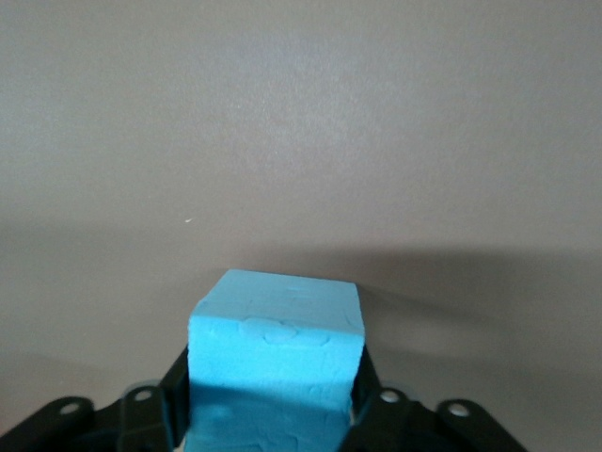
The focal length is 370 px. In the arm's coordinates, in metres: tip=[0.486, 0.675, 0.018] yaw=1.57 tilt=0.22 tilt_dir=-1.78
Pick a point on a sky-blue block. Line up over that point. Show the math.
Sky-blue block: at (277, 339)
Where the gripper would land: (279, 360)
Gap right in the picture ≈ 0.010 m
Gap up in the picture ≈ 0.024 m
Picture right, in the arm's axes = (cos(yaw), sin(yaw)) = (cos(1.57), sin(1.57)) = (0.001, 1.000)
Picture up, in the arm's axes = (-sin(yaw), cos(yaw)) = (-1.000, 0.001)
Move = gap right × picture right + gap up × picture up = 0.010 × (0.001, 1.000) + 0.024 × (-1.000, 0.001) = (-0.024, 0.010) m
Target = tip + move = (0.486, 0.675) + (-0.024, 0.010) = (0.462, 0.685) m
Distance to move = √((-0.024)² + 0.010²) = 0.026 m
Lined up already (within 0.02 m)? 0.026 ≥ 0.02, so no
